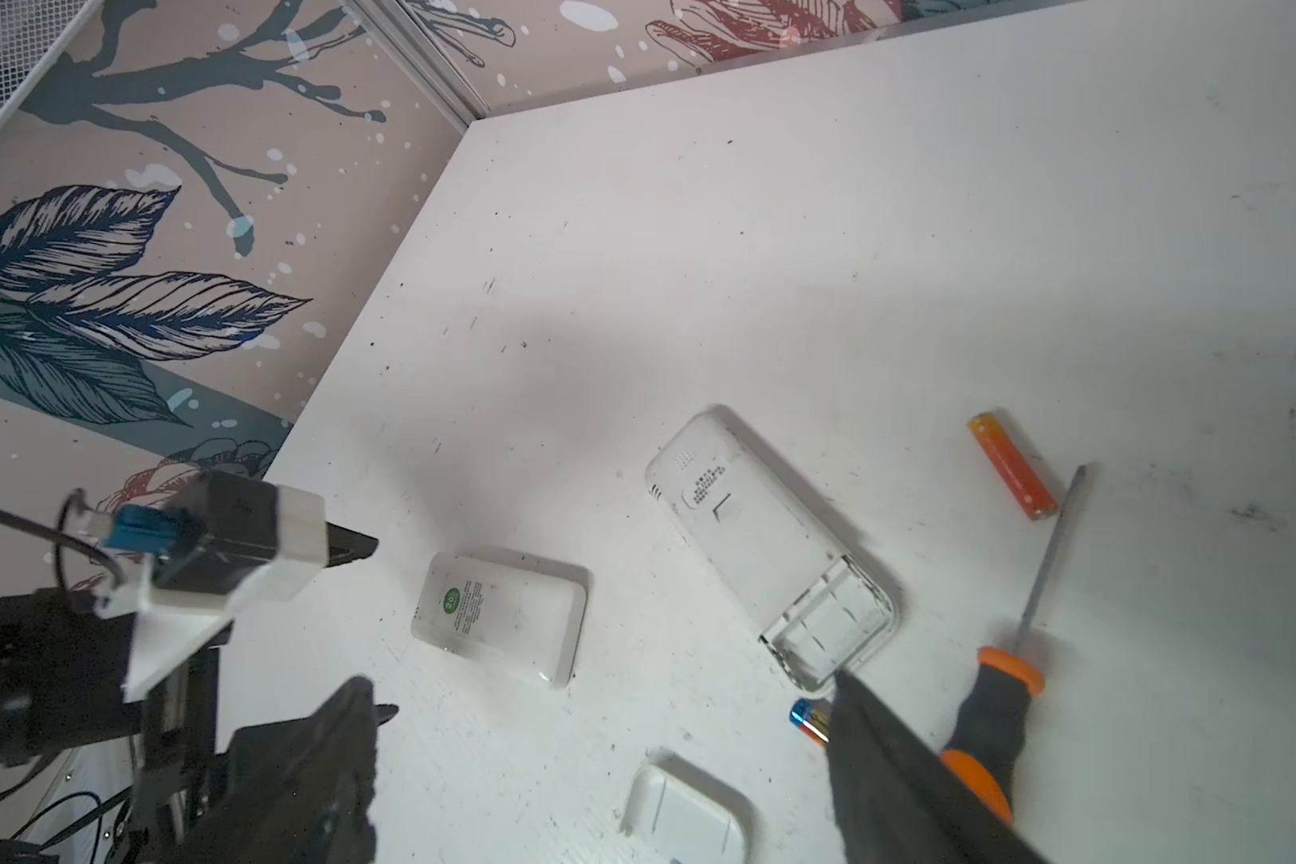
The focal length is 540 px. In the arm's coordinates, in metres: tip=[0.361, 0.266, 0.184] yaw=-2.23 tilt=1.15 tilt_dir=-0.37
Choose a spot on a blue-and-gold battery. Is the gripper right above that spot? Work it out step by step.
Blue-and-gold battery: pixel (810, 717)
Going straight down, the gripper lands at: (829, 745)
Gap right in the picture ≈ -0.003 m
Gap up in the picture ≈ 0.009 m
Picture right, in the arm's axes = (cos(yaw), sin(yaw)) = (cos(-2.23), sin(-2.23)) = (-0.612, -0.790)
Picture up, in the arm's axes = (-sin(yaw), cos(yaw)) = (0.790, -0.612)
Move = gap right × picture right + gap up × picture up = -0.003 × (-0.612, -0.790) + 0.009 × (0.790, -0.612) = (0.009, -0.003) m
Target = tip + move = (0.361, 0.266) + (0.009, -0.003) = (0.370, 0.263) m
Length of the move = √(0.009² + (-0.003)²) = 0.009 m
Lined up (within 0.02 m)? 0.009 < 0.02, so yes
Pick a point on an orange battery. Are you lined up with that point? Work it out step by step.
Orange battery: pixel (1033, 498)
Going straight down, the gripper lands at: (829, 745)
Gap right in the picture ≈ 0.095 m
Gap up in the picture ≈ 0.071 m
Picture right, in the arm's axes = (cos(yaw), sin(yaw)) = (cos(-2.23), sin(-2.23)) = (-0.612, -0.790)
Picture up, in the arm's axes = (-sin(yaw), cos(yaw)) = (0.790, -0.612)
Move = gap right × picture right + gap up × picture up = 0.095 × (-0.612, -0.790) + 0.071 × (0.790, -0.612) = (-0.002, -0.119) m
Target = tip + move = (0.361, 0.266) + (-0.002, -0.119) = (0.359, 0.147) m
Length of the move = √((-0.002)² + (-0.119)²) = 0.119 m
Lined up (within 0.02 m)? 0.119 ≥ 0.02, so no
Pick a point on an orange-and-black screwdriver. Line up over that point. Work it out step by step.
Orange-and-black screwdriver: pixel (985, 744)
Going straight down, the gripper lands at: (829, 745)
Gap right in the picture ≈ 0.054 m
Gap up in the picture ≈ -0.003 m
Picture right, in the arm's axes = (cos(yaw), sin(yaw)) = (cos(-2.23), sin(-2.23)) = (-0.612, -0.790)
Picture up, in the arm's axes = (-sin(yaw), cos(yaw)) = (0.790, -0.612)
Move = gap right × picture right + gap up × picture up = 0.054 × (-0.612, -0.790) + (-0.003) × (0.790, -0.612) = (-0.035, -0.041) m
Target = tip + move = (0.361, 0.266) + (-0.035, -0.041) = (0.326, 0.225) m
Length of the move = √((-0.035)² + (-0.041)²) = 0.054 m
Lined up before moving (within 0.02 m)? 0.054 ≥ 0.02, so no
